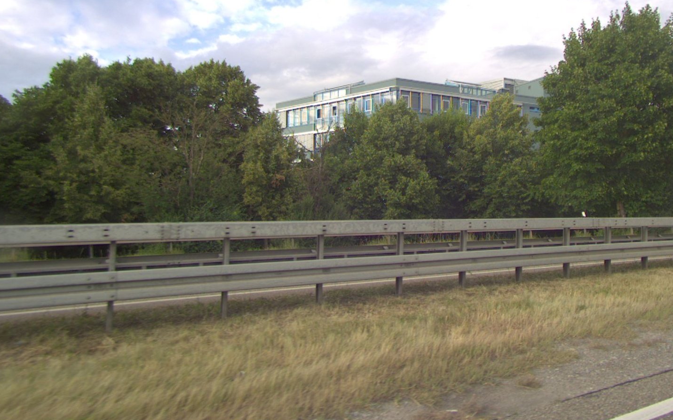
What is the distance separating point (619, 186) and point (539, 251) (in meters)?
23.3

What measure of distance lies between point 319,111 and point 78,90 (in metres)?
30.7

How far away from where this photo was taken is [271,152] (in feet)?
94.1

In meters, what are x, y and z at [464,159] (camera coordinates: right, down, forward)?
(10.38, -3.96, 36.63)

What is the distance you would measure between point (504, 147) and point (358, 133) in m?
11.6

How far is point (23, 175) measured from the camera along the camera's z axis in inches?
965

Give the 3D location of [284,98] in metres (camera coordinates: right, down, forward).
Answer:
(-6.65, -13.88, 60.07)

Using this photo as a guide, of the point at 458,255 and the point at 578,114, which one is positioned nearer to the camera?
the point at 458,255

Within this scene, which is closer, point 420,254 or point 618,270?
point 420,254

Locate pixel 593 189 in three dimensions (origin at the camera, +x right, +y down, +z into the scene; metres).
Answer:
(15.34, -1.18, 26.54)

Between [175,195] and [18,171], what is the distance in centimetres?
1175

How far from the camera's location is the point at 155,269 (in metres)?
5.34

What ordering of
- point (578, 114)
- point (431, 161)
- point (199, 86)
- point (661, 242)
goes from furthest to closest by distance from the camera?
point (431, 161) > point (199, 86) > point (578, 114) > point (661, 242)

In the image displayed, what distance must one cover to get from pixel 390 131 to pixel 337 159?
610cm

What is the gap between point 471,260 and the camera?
7395 millimetres

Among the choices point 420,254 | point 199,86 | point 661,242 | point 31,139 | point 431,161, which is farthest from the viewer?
point 431,161

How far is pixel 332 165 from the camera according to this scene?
120ft

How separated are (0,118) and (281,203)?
16990 millimetres

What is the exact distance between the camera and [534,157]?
34816 millimetres

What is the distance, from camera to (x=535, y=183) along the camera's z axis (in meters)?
32.1

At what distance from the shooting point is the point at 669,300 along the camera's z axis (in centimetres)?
642

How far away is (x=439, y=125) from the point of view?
40.8 meters

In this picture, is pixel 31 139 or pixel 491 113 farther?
pixel 491 113
